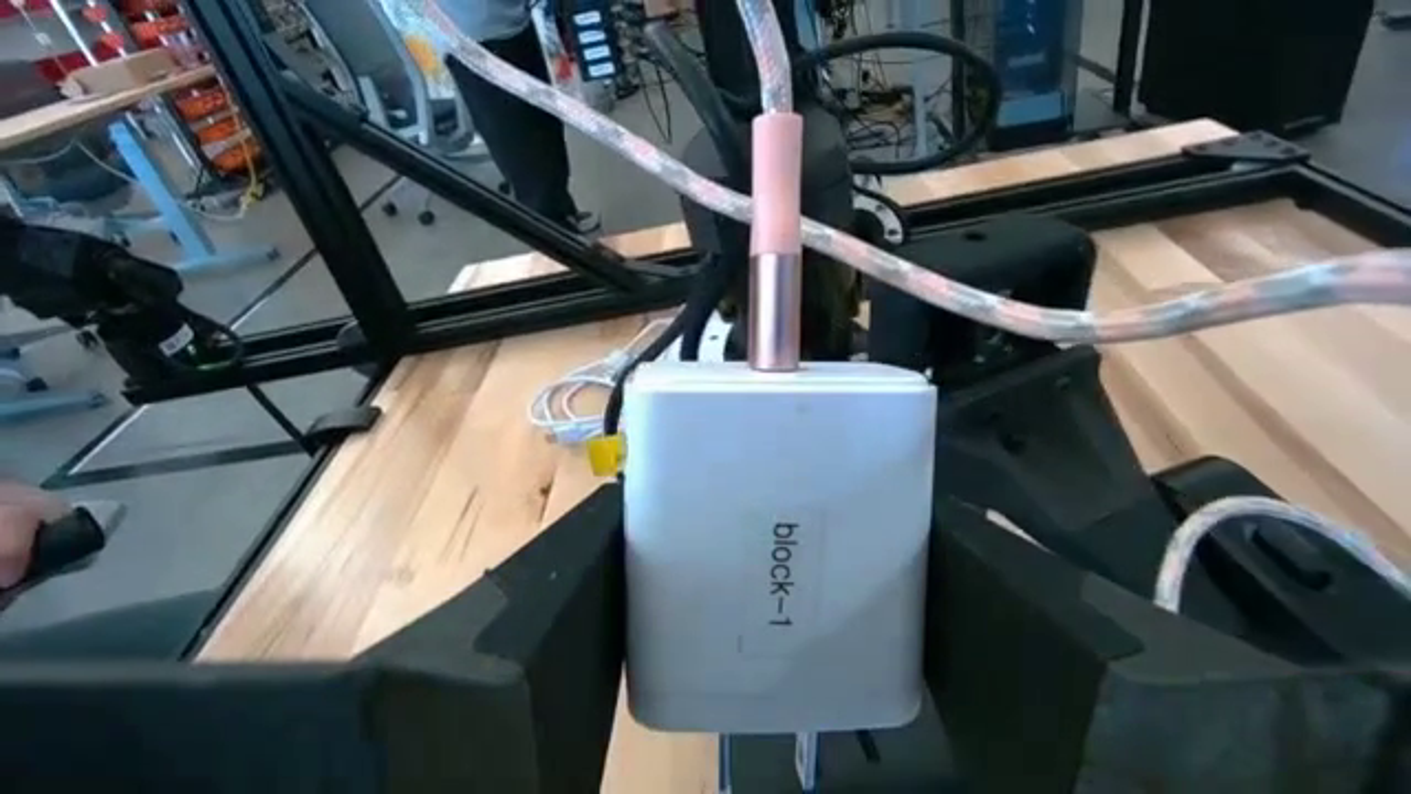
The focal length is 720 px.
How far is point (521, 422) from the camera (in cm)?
50.2
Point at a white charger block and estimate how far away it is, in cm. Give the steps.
Pixel: (781, 459)
Endpoints: (780, 373), (780, 731)
Size in pixels = 731 − 373 = 358 px
Actual size ≈ 4.5 cm
Depth = focal length × actual size / size in pixels = 720 × 4.5 / 358 = 9.1 cm
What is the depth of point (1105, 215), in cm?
53.6
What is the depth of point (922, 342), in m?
0.208
